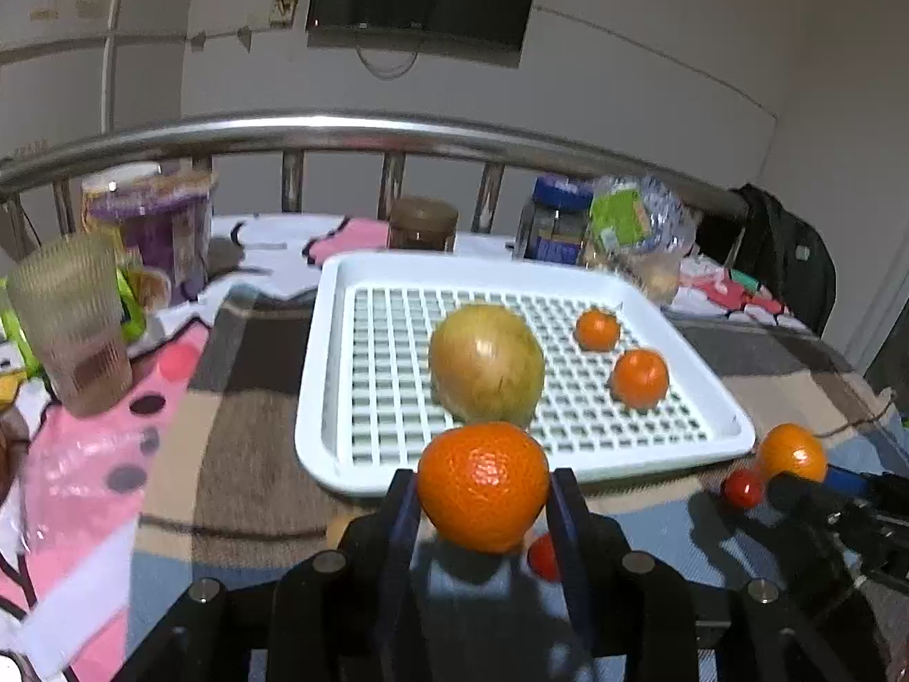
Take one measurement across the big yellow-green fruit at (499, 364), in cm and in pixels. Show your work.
Real size ≈ 6.8 cm
Endpoints: (428, 360), (545, 368)
Size in pixels = √((545 - 428)² + (368 - 360)²) = 117 px
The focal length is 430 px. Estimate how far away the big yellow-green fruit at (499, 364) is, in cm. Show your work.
Depth = focal length · real size / size in pixels = 430 · 6.8 / 117 = 25.0 cm
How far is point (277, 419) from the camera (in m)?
0.244
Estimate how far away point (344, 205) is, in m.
1.500
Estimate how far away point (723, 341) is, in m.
0.471
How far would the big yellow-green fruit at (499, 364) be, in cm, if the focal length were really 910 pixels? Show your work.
Depth = focal length · real size / size in pixels = 910 · 6.8 / 117 = 52.9 cm
